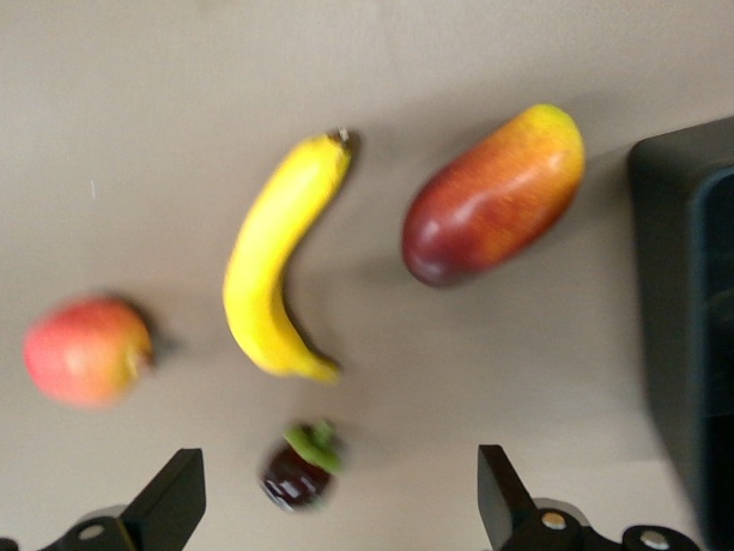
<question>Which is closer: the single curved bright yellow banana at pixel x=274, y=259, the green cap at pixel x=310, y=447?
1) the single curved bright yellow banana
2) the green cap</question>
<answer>1) the single curved bright yellow banana</answer>
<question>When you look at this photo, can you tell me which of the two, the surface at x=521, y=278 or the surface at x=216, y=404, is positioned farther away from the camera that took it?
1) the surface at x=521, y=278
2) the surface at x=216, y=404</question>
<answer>2) the surface at x=216, y=404</answer>
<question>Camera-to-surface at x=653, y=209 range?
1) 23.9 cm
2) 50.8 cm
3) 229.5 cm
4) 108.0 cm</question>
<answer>1) 23.9 cm</answer>
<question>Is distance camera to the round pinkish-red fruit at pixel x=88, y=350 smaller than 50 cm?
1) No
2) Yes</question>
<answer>2) Yes</answer>
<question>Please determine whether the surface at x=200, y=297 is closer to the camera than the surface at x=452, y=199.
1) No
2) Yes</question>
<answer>1) No</answer>
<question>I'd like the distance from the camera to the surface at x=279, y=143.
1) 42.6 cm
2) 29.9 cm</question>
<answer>2) 29.9 cm</answer>
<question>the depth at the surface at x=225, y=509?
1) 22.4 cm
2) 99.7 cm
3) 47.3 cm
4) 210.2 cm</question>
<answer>3) 47.3 cm</answer>
